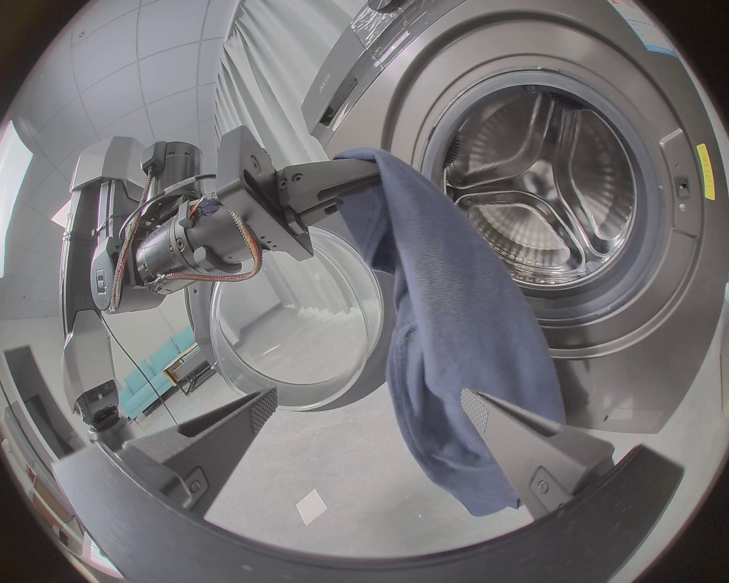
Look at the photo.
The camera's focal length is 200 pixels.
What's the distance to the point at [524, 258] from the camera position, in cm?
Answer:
43.5 cm.
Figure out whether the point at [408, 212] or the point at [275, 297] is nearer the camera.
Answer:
The point at [408, 212].
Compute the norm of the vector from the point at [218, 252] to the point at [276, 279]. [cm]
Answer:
20.4 cm.
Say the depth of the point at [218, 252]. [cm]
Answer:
11.1 cm.
